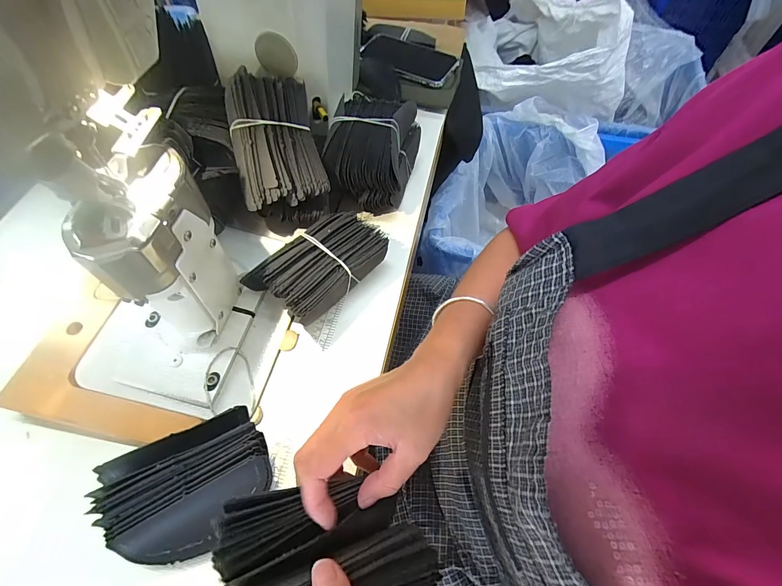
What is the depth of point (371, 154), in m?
0.387
